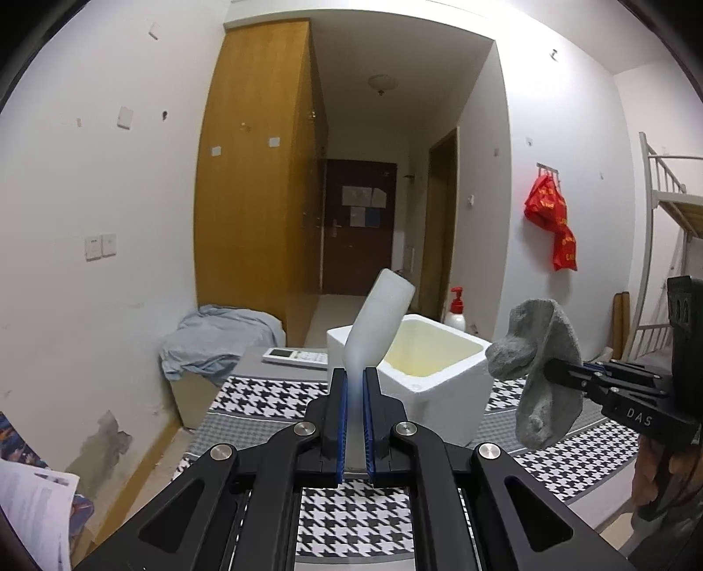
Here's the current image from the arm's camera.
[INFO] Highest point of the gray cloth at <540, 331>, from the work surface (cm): 25.5
